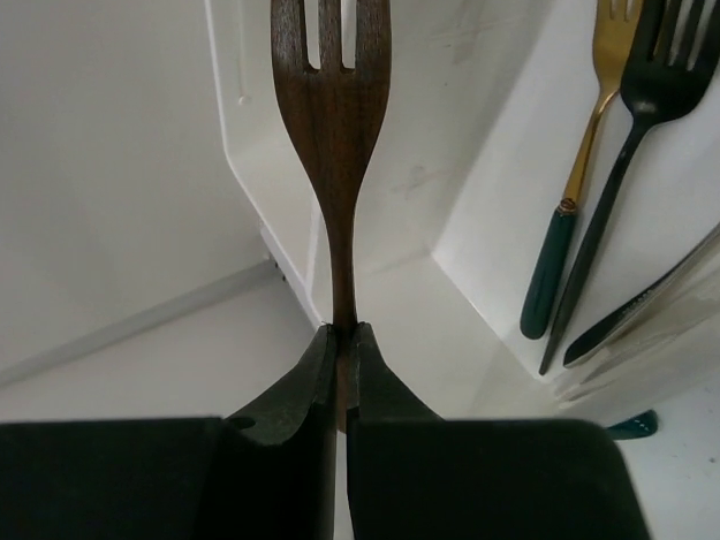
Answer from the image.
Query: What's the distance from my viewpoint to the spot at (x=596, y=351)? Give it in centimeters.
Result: Its depth is about 21.9 cm.
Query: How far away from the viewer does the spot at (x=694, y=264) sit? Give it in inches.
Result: Estimated at 6.5 in.
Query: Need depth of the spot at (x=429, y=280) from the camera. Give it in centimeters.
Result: It's 30.8 cm away.
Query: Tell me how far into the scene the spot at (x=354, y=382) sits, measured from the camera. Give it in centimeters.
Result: 9.4 cm, roughly.
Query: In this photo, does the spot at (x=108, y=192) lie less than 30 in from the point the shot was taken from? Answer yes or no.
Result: yes
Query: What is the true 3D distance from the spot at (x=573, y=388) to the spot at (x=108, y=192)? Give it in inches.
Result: About 20.2 in.
